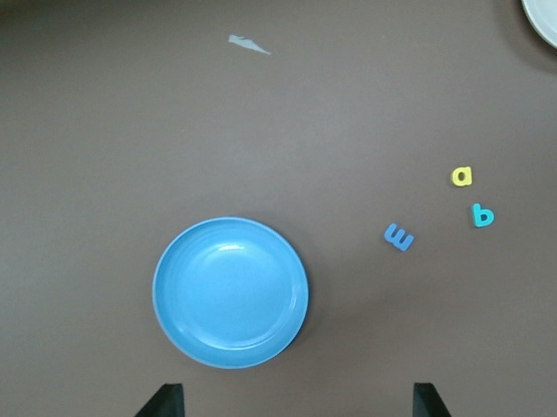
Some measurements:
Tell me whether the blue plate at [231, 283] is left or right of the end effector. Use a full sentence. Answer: Relative to my fingers, the blue plate at [231, 283] is on my left.
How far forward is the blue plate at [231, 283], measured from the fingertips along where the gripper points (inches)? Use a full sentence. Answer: Depth-wise, along the approach, the blue plate at [231, 283] lies in front of the fingers by 13.6 in.
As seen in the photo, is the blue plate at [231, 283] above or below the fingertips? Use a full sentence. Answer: The blue plate at [231, 283] appears above the fingertips in the photo.
